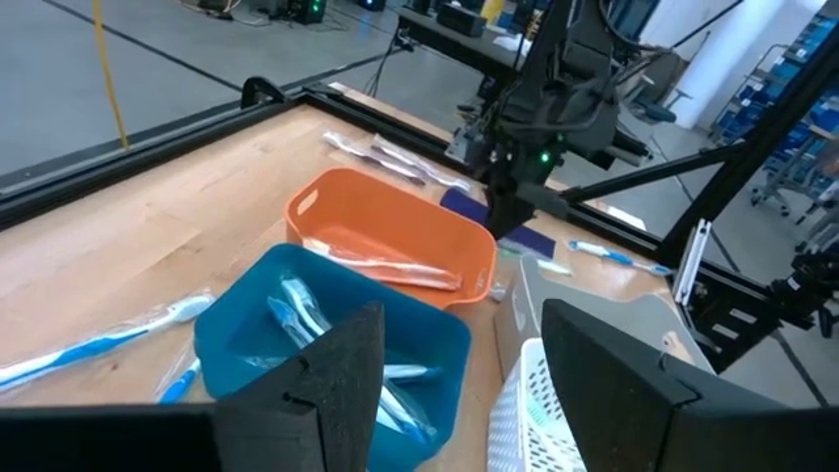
the toothbrush at (24, 371) in-plane fingertip correction: Left 26.7 centimetres; down 11.6 centimetres.
the blue tray at (243, 341) offset from fingertips: Left 15.4 centimetres; down 13.5 centimetres; forward 19.2 centimetres.
the toothbrush at (24, 371) depth estimate: 27.1 centimetres.
